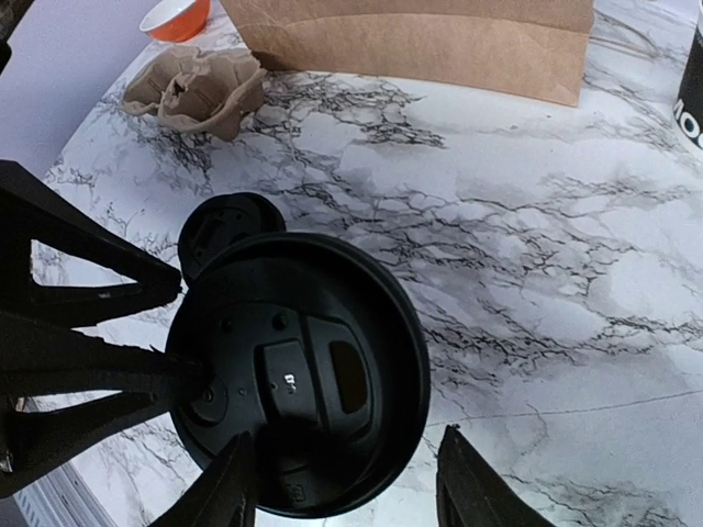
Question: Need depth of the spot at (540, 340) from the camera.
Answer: 191 millimetres

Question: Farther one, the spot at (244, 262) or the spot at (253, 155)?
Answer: The spot at (253, 155)

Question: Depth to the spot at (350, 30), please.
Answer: 277 millimetres

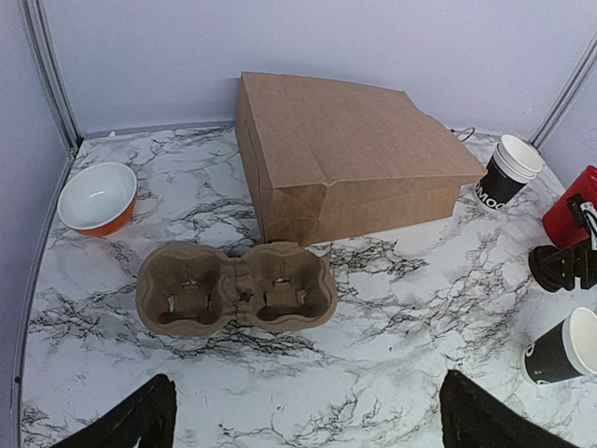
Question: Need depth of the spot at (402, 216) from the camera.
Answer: 439 millimetres

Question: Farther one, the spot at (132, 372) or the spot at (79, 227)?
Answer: The spot at (79, 227)

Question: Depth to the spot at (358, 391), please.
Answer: 310 millimetres

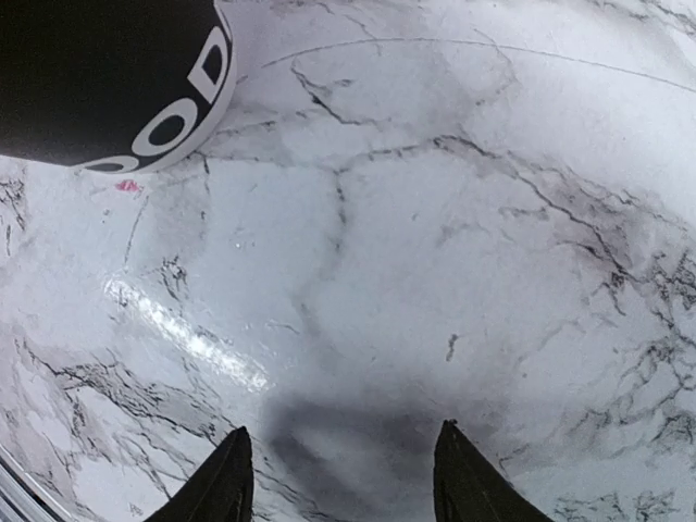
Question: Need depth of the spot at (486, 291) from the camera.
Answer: 98 millimetres

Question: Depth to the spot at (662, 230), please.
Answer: 93 millimetres

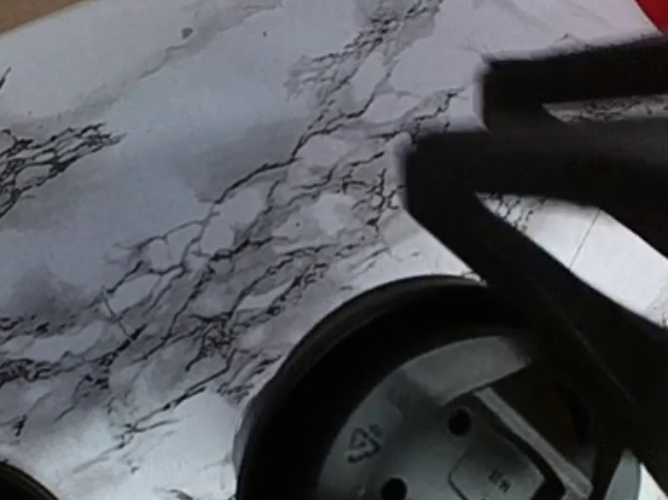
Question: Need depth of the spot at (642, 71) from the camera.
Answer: 99 millimetres

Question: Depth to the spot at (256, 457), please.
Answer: 103 millimetres

